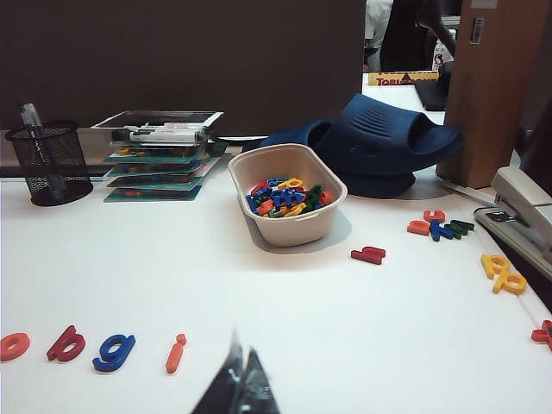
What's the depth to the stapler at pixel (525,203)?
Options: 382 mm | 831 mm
382 mm
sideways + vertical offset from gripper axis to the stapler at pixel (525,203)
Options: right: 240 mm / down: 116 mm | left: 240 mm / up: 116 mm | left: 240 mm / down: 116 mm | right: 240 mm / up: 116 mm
right: 240 mm / down: 116 mm
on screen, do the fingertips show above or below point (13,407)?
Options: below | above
above
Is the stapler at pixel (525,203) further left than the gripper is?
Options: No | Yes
No
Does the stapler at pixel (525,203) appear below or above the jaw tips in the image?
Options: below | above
above
